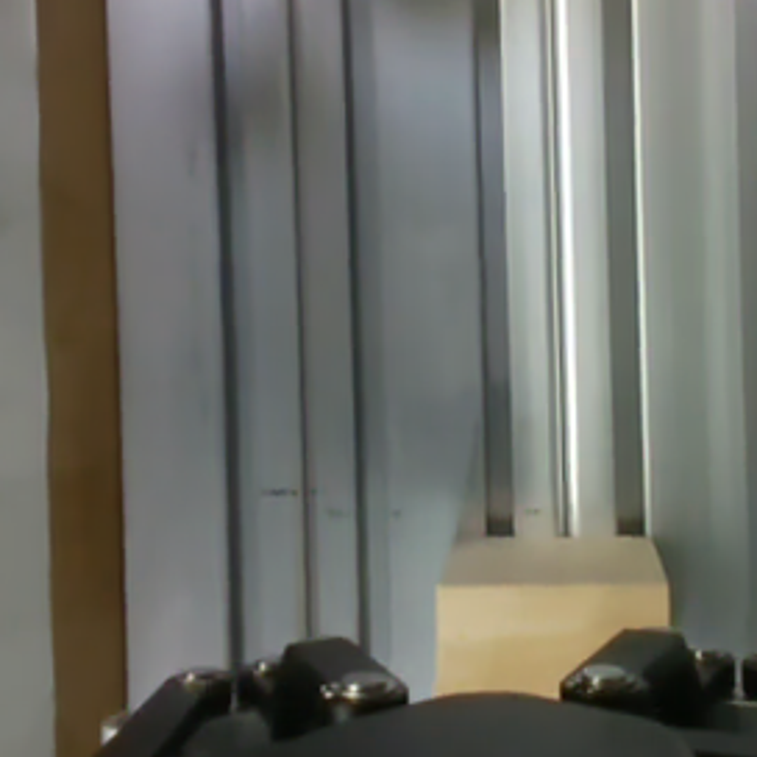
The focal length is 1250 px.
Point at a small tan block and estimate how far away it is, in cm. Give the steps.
Location: (538, 596)
Opposite edges: (438, 617), (669, 617)
Span in the image = 669 - 438 = 231 px
Physical span ≈ 5.9 cm
Distance from the camera = focal length · physical span / span in the image = 1250 · 5.9 / 231 = 31.9 cm
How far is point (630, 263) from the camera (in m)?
0.380
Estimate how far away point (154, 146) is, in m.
0.382
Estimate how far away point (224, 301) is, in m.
0.384
